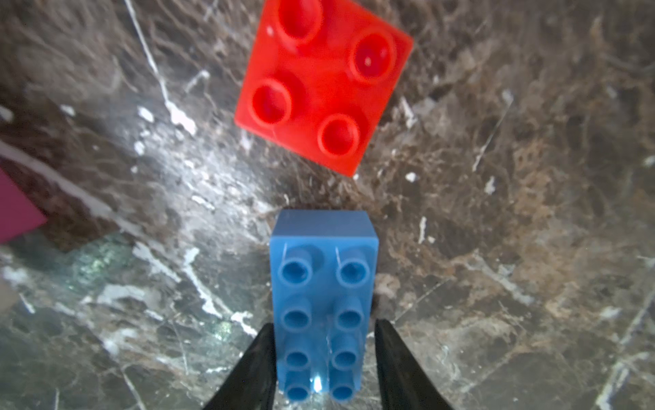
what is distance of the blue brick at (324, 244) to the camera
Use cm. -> 6.7 centimeters
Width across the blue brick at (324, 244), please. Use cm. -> 3.1 centimeters
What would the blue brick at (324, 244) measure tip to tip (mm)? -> 64 millimeters
